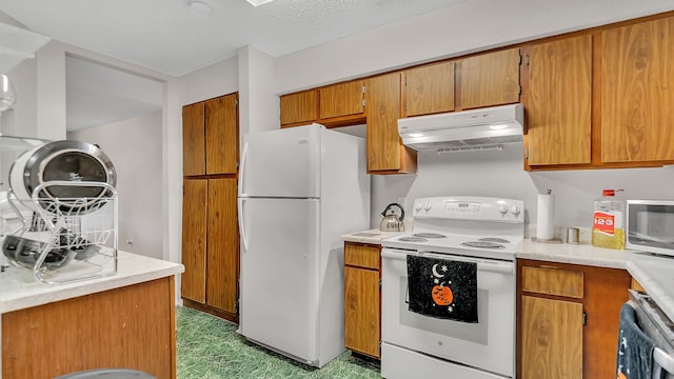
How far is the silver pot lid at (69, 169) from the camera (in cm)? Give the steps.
Edge pixels: (8, 176), (116, 176)
Actual size ≈ 33.8 cm
Size in pixels = 116 - 8 = 108 px
Focal length ≈ 330 px
Depth = focal length × actual size / size in pixels = 330 × 33.8 / 108 = 103.3 cm
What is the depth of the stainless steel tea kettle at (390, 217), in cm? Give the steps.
Edge pixels: (392, 202), (392, 231)
Actual size ≈ 22.5 cm
Size in pixels = 231 - 202 = 29 px
Depth = focal length × actual size / size in pixels = 330 × 22.5 / 29 = 256.0 cm
